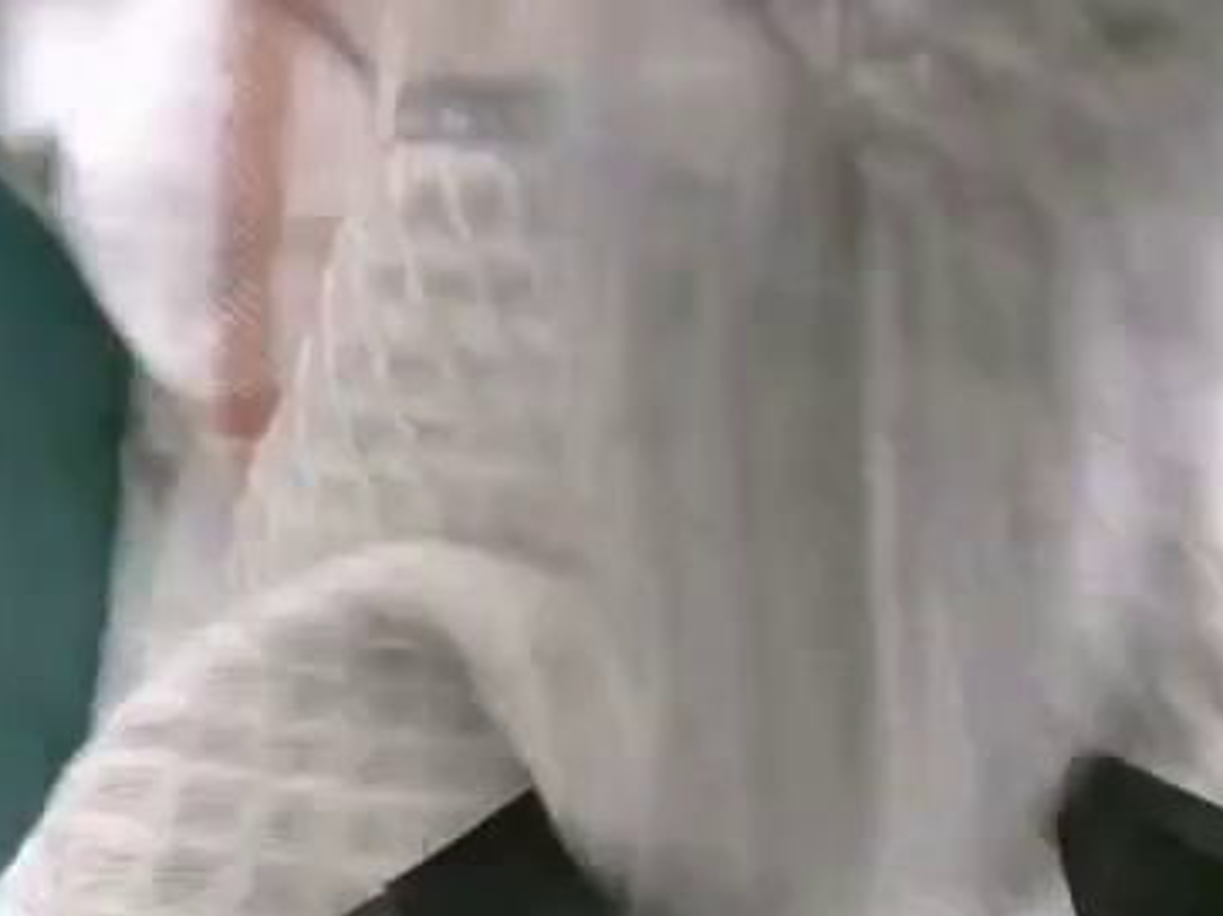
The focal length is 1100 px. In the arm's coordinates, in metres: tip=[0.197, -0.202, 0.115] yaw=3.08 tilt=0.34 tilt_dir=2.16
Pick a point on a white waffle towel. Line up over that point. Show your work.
White waffle towel: pixel (815, 508)
Where the gripper would land: (874, 797)
Gap right in the image ≈ -0.003 m
Gap up in the image ≈ 0.025 m
Image right, in the arm's axes = (cos(yaw), sin(yaw)) = (cos(3.08), sin(3.08)) = (-0.998, 0.062)
Image up, in the arm's axes = (-sin(yaw), cos(yaw)) = (-0.062, -0.998)
Move = gap right × image right + gap up × image up = -0.003 × (-0.998, 0.062) + 0.025 × (-0.062, -0.998) = (0.001, -0.025) m
New position = tip + move = (0.197, -0.202) + (0.001, -0.025) = (0.198, -0.227) m
Length of the move = √(0.001² + (-0.025)²) = 0.025 m
Already lined up (within 0.02 m)? 0.025 ≥ 0.02, so no
